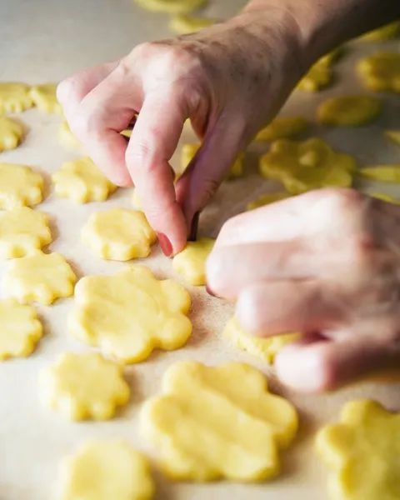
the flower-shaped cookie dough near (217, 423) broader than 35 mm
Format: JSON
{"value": true}
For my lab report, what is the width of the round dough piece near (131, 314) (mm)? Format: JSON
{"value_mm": 61}
